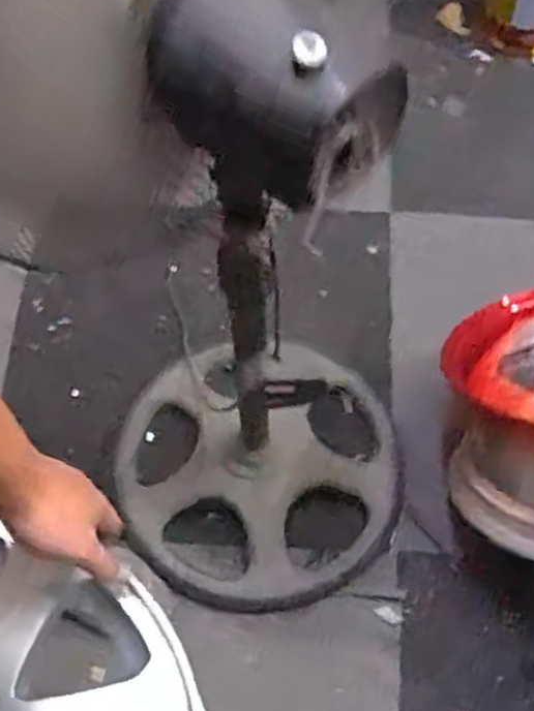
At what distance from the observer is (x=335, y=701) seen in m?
0.98

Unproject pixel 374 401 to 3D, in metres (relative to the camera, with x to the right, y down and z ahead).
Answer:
(0.159, 0.073, 1.185)

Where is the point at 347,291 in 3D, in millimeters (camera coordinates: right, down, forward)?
(118, -88, 1203)

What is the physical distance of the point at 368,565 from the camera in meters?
1.08

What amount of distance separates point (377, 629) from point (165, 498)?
356mm

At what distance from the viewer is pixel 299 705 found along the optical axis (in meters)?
0.98

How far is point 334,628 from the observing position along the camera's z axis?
40.45 inches

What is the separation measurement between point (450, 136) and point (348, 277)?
71.5cm

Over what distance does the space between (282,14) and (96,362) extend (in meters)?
0.81

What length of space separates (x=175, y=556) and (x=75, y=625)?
47.4 centimetres

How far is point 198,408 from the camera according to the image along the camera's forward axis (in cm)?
115.1

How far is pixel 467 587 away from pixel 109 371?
62.9cm

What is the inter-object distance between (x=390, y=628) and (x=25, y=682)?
58.0cm

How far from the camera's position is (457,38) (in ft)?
5.42

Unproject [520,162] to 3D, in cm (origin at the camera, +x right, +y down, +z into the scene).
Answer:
(54.1, -40.1, 178.1)

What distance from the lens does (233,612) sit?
103.5cm

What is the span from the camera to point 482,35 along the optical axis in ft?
5.37

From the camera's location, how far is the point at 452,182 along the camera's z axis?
1860mm
